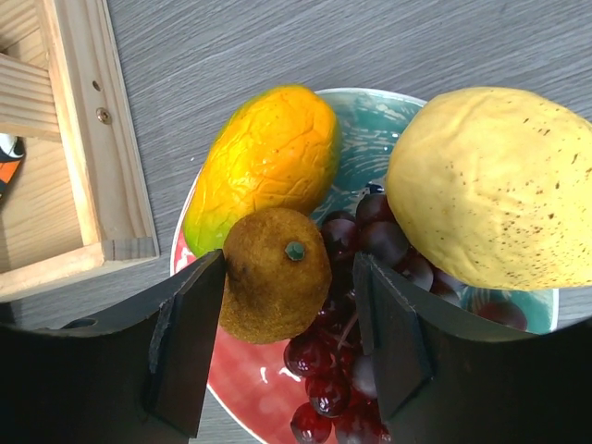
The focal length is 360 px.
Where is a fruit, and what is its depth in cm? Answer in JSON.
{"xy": [274, 156], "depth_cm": 16.0}
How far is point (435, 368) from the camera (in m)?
0.07
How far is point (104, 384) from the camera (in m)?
0.06
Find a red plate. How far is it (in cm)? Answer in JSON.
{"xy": [252, 384], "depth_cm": 22.7}
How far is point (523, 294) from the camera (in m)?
0.17
